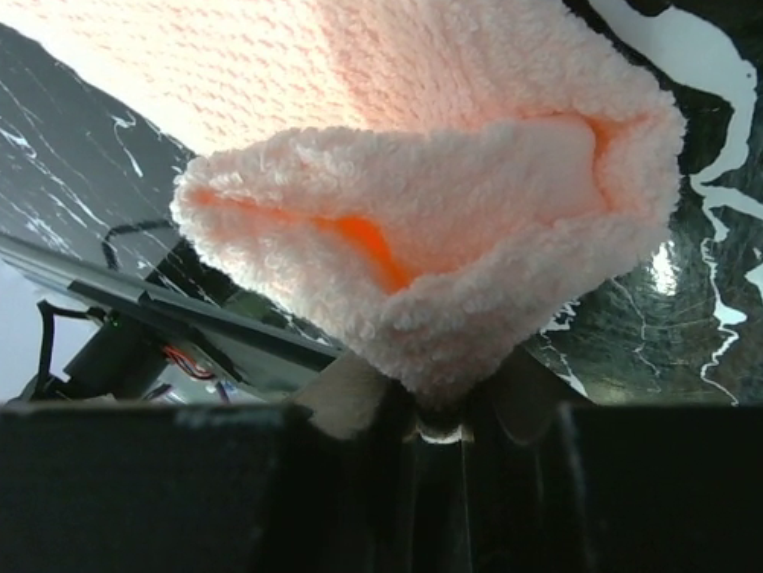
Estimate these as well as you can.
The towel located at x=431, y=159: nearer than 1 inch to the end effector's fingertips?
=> No
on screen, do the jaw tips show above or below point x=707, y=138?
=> Below
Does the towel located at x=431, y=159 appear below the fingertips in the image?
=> No
